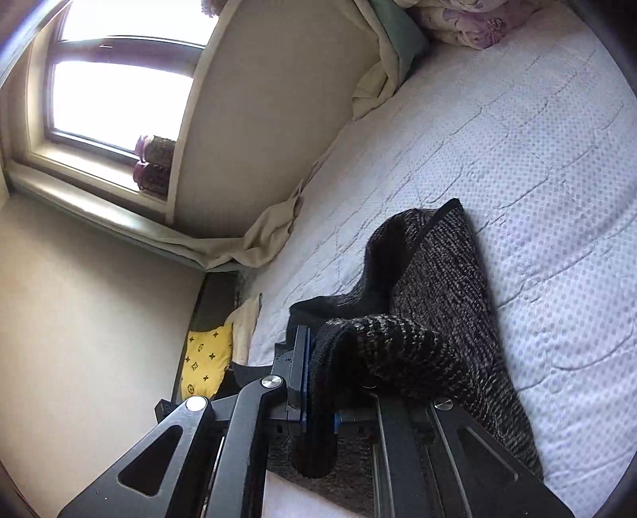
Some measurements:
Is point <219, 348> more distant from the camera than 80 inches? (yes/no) no
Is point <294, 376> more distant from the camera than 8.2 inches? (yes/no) no
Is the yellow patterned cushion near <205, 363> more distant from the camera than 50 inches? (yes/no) no
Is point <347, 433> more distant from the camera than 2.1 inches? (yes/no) yes
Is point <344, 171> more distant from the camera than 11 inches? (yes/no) yes
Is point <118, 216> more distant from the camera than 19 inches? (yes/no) yes
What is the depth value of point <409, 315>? The camera is 9 inches from point <409, 315>.
